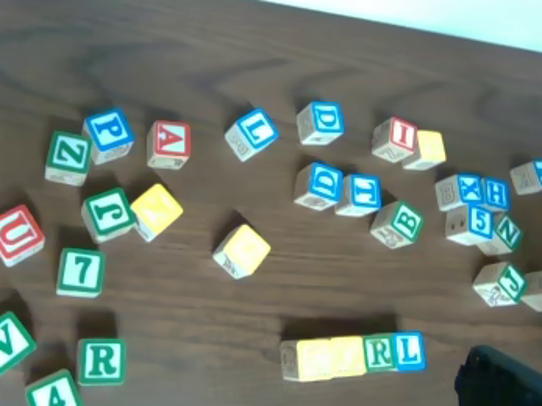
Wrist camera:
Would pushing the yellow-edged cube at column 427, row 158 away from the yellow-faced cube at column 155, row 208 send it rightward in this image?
yes

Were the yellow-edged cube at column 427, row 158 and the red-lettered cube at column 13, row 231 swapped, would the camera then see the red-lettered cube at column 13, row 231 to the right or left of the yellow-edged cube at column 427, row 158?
right

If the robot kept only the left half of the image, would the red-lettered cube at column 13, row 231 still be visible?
yes

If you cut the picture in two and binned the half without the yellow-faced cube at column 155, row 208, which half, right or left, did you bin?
right

